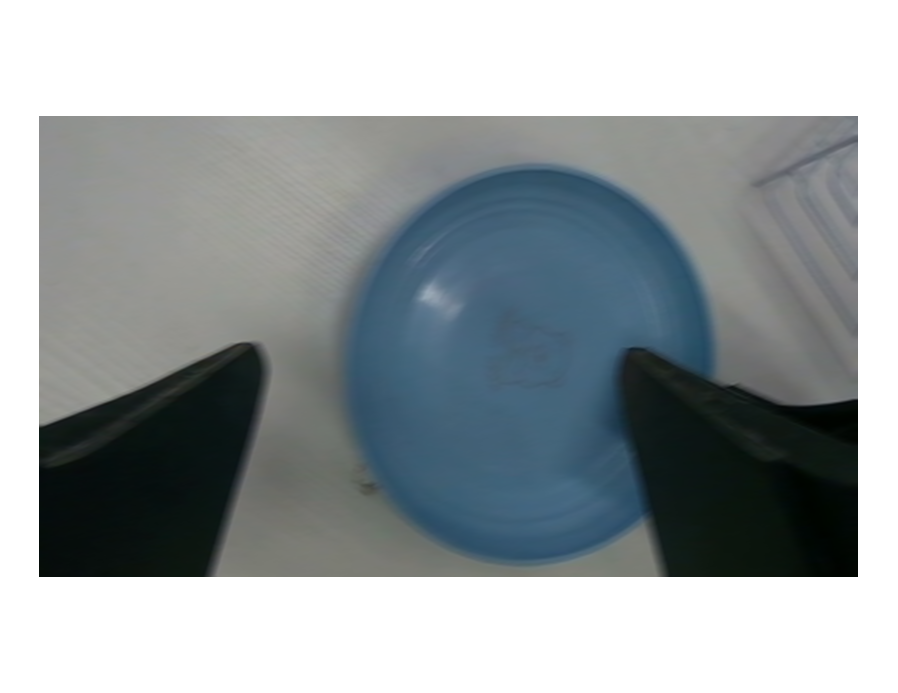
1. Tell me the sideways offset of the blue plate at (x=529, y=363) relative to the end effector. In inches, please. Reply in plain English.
The side offset from the fingertips to the blue plate at (x=529, y=363) works out to 1.6 inches to the right.
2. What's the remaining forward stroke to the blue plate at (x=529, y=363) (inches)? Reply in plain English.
The approach-axis offset between the TCP and the blue plate at (x=529, y=363) is 3.5 inches.
